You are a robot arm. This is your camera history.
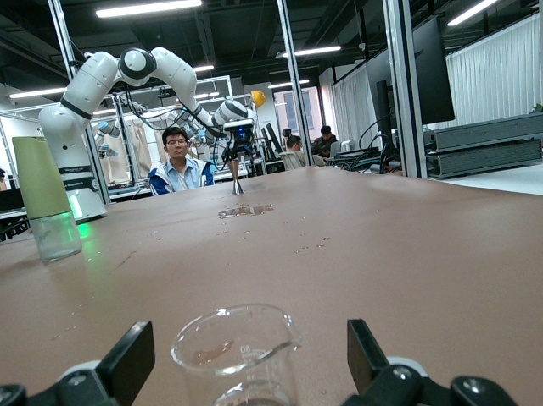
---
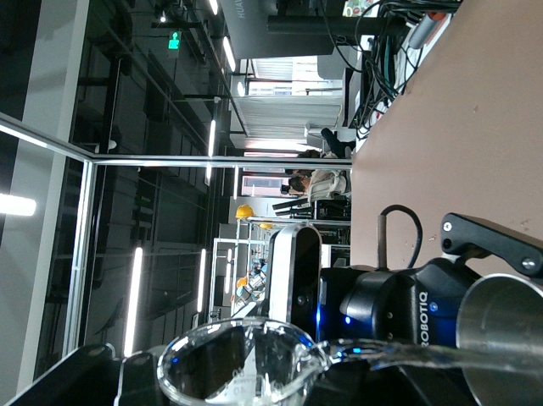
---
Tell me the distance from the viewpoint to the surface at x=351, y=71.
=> 129.2 cm
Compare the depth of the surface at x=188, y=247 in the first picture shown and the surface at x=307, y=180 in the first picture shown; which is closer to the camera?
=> the surface at x=188, y=247 in the first picture shown
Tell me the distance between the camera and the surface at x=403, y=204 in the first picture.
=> 56.9 cm
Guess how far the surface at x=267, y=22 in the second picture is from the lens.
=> 86.6 cm
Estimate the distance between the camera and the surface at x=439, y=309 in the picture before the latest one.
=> 23.2 cm
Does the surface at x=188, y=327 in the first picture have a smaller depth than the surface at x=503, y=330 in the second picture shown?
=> no
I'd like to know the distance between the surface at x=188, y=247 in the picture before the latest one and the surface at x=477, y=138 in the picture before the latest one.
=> 72.0 cm
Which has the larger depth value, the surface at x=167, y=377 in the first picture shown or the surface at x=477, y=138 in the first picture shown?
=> the surface at x=477, y=138 in the first picture shown
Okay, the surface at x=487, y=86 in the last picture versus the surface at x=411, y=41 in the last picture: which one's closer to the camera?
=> the surface at x=487, y=86 in the last picture
